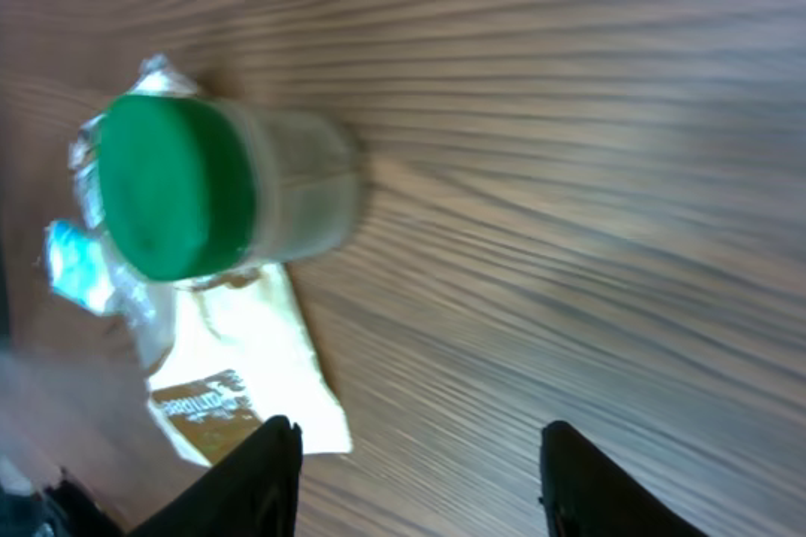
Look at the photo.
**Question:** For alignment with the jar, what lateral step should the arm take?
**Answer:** Left 6.6 cm.

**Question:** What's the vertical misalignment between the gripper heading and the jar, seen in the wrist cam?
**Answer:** Up 3.3 cm.

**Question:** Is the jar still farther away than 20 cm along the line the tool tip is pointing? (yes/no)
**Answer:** No.

